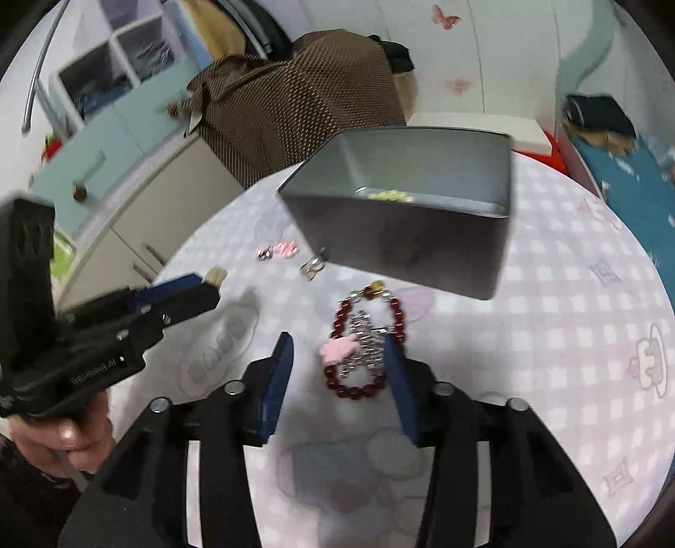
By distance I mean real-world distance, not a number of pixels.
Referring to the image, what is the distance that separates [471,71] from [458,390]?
129.8cm

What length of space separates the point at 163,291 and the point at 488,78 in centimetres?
133.3

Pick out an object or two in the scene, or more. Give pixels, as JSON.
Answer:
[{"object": "dark red bead bracelet", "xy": [339, 328]}, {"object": "pale bead string", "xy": [389, 194]}]

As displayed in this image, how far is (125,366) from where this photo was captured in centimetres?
8.0

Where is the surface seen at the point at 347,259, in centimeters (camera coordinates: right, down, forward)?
(0.7, -1.1, 18.8)

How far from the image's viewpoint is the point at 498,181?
161 mm

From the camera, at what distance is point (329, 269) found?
0.202 m

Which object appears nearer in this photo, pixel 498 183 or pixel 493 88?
pixel 498 183

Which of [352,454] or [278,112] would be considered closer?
[352,454]

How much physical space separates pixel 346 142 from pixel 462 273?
5.76 inches

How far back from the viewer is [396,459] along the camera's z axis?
107 millimetres

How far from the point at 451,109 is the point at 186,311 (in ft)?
4.397

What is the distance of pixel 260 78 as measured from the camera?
49.7 centimetres

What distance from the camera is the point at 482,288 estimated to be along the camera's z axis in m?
0.136

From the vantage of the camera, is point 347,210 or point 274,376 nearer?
point 274,376

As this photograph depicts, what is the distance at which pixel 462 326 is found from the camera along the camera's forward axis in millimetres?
139

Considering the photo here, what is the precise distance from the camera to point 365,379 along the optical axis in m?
0.140

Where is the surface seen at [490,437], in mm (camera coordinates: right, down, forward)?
(50, 53, 61)
